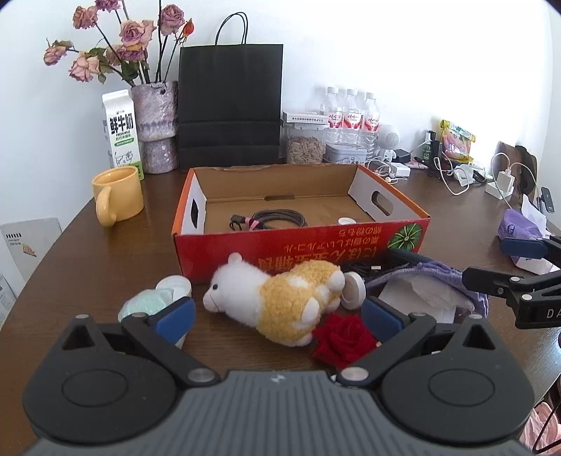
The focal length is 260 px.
Which has more distance from the camera: pixel (221, 47) or pixel (391, 140)?
[A] pixel (221, 47)
[B] pixel (391, 140)
[B] pixel (391, 140)
how far between pixel (221, 47) and pixel (232, 62)
[A] 3 centimeters
[B] 5 centimeters
[B] 5 centimeters
I'd like the distance from the camera to pixel (362, 140).
[A] 38 centimeters
[B] 10 centimeters
[C] 73 centimeters
[D] 20 centimeters
[C] 73 centimeters
